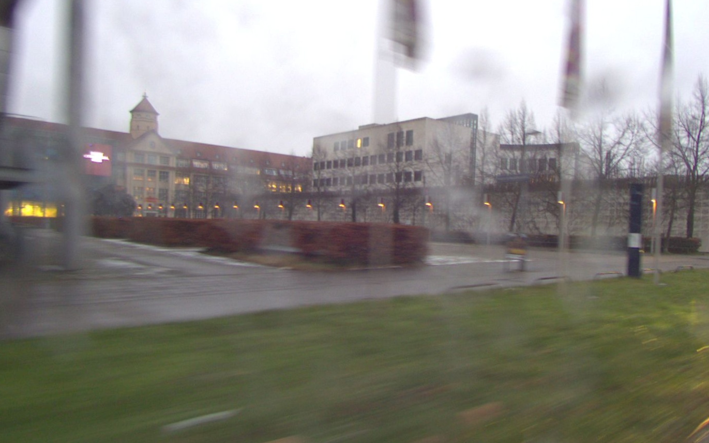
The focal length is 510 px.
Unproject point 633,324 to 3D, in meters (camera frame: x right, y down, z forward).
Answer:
(4.09, 1.45, 7.43)

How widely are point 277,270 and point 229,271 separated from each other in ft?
3.99

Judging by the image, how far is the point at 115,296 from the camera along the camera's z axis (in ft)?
29.8

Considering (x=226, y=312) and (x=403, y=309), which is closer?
(x=226, y=312)

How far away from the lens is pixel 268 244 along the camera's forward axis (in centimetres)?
2034

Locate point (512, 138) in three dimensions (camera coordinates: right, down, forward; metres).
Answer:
(14.40, -7.26, 46.69)

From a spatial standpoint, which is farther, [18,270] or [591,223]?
[591,223]

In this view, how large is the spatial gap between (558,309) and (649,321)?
1.31m

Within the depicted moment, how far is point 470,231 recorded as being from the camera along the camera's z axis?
50.6m

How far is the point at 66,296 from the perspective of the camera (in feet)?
28.7

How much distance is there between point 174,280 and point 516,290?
7347 mm

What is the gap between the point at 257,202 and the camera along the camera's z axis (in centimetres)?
6658

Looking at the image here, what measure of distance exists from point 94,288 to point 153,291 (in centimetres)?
113

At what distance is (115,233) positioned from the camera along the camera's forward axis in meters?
29.4

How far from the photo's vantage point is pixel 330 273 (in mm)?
13341

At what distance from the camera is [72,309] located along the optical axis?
7.79 m

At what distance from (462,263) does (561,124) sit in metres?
25.2

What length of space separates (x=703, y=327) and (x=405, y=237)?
10466mm

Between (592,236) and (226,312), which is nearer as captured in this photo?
(226,312)

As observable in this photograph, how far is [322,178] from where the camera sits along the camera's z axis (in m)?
63.0

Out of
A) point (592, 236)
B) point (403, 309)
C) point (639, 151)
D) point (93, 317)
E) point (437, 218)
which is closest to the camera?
point (93, 317)

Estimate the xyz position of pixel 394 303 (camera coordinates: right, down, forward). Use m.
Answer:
(0.67, 1.33, 8.58)

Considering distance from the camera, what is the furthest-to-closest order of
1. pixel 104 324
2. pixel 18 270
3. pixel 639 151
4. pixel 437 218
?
pixel 437 218
pixel 639 151
pixel 18 270
pixel 104 324
